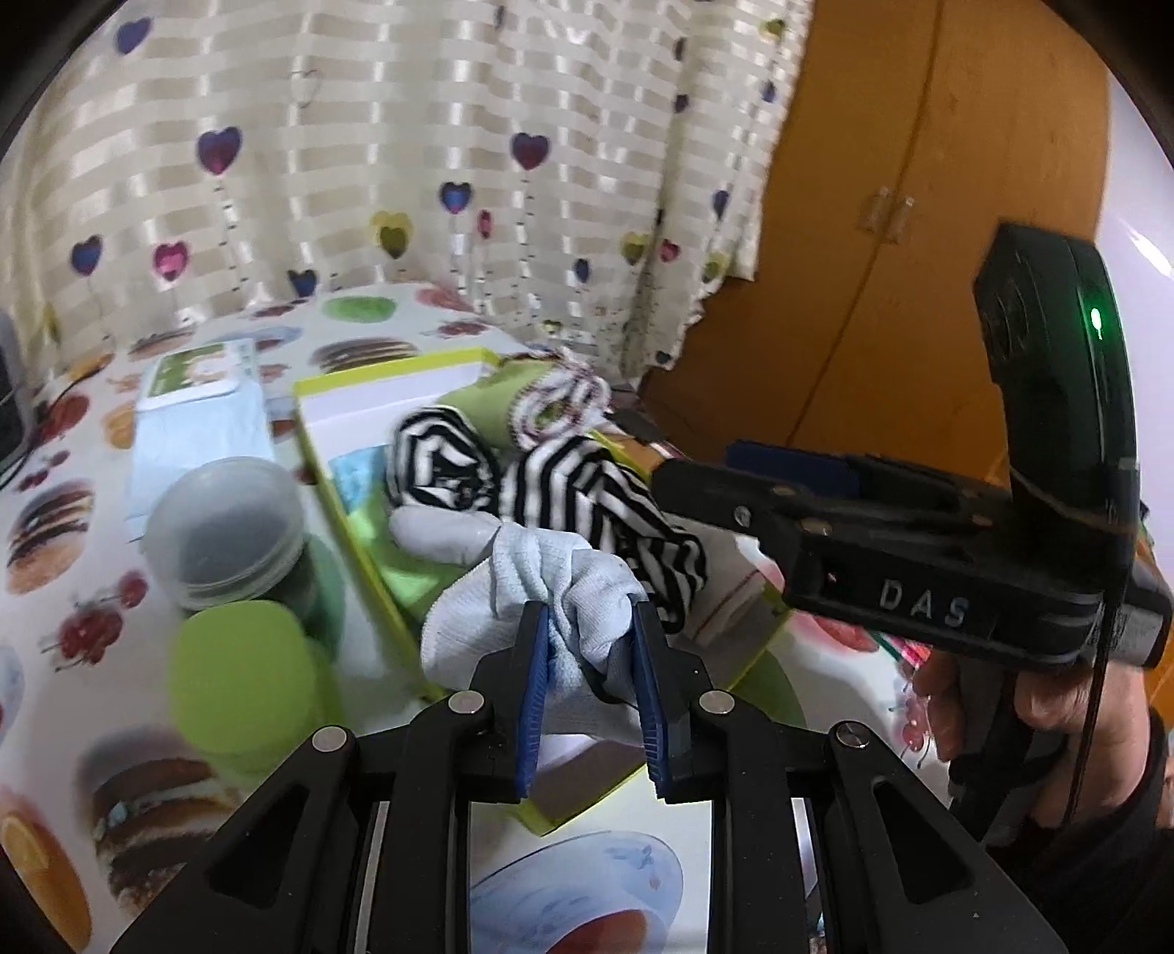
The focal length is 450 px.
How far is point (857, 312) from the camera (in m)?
0.70
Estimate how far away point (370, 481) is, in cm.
19.4
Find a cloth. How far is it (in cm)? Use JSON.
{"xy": [532, 402], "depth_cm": 18.0}
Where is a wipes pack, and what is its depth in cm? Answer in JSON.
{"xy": [202, 398], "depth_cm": 15.8}
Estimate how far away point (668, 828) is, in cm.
13.7
